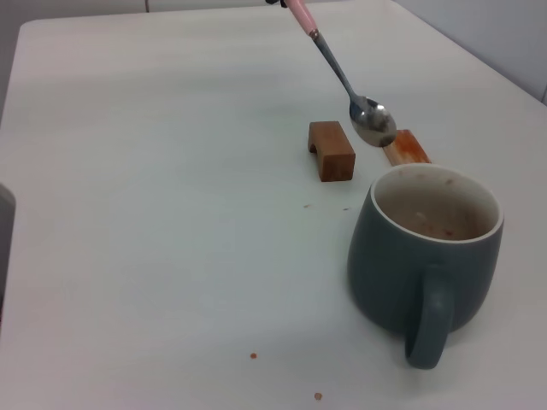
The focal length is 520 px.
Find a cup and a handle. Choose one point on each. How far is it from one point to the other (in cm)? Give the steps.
Cup: at (424, 249), depth ≈ 29.5 cm
Handle: at (430, 326), depth ≈ 28.6 cm
Offset across the image ≈ 4.1 cm
Depth offset = 29.5 − 28.6 = 0.9 cm
Distance = √(offset across the image² + depth offset²) = √(4.1² + 0.9²) = 4.2 cm
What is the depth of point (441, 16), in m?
0.79
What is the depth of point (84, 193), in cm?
44.8
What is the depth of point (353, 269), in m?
0.35
